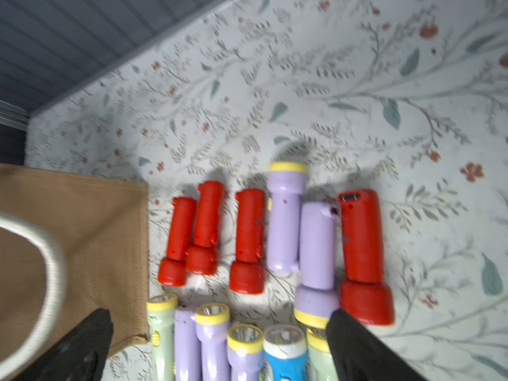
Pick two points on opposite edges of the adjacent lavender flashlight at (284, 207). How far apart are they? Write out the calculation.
Physical size ≈ 12.1 cm
Edges: (279, 272), (288, 162)
Size in pixels = √((288 − 279)² + (272 − 162)²) = 110 px
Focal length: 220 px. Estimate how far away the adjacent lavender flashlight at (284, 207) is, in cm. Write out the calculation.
Distance from the camera = focal length × physical size / size in pixels = 220 × 12.1 / 110 = 24.2 cm
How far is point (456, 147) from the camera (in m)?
0.227
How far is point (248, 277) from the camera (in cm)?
26.8
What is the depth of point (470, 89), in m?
0.228
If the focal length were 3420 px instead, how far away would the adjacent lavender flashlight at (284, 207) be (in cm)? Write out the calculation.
Distance from the camera = focal length × physical size / size in pixels = 3420 × 12.1 / 110 = 376.2 cm
